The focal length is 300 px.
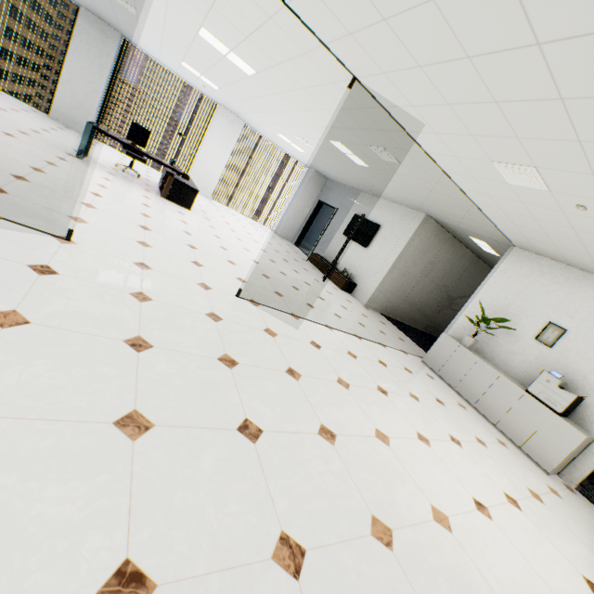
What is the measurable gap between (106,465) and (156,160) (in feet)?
23.1

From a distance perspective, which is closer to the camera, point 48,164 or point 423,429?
point 423,429

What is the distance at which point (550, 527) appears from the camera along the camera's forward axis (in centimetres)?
310

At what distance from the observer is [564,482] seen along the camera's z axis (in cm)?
454

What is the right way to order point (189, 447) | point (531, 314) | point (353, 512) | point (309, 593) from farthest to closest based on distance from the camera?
1. point (531, 314)
2. point (353, 512)
3. point (189, 447)
4. point (309, 593)

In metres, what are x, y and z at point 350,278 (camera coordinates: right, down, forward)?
(1.71, -0.58, 9.50)

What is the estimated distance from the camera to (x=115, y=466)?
1.42m

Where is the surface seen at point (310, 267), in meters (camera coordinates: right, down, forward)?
(0.44, -0.96, 9.70)

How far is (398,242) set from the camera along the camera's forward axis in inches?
330

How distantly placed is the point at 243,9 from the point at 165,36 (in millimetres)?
4066

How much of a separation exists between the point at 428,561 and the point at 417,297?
8.29 metres

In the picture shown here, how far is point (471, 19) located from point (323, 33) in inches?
62.4

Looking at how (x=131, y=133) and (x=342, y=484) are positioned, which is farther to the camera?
(x=131, y=133)

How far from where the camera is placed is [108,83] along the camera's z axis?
903 centimetres

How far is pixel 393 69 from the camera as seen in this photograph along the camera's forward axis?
2834mm

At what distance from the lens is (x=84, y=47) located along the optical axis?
825 cm

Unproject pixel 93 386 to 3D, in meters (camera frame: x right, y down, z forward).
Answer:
(-1.19, 0.52, 1.74)

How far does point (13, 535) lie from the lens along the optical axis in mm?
1052

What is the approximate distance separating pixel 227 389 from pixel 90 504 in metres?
1.15

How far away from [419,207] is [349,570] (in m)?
7.71

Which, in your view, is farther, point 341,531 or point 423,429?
point 423,429

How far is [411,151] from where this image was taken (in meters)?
4.49

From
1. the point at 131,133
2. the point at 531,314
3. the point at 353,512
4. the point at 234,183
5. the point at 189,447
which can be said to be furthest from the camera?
the point at 234,183
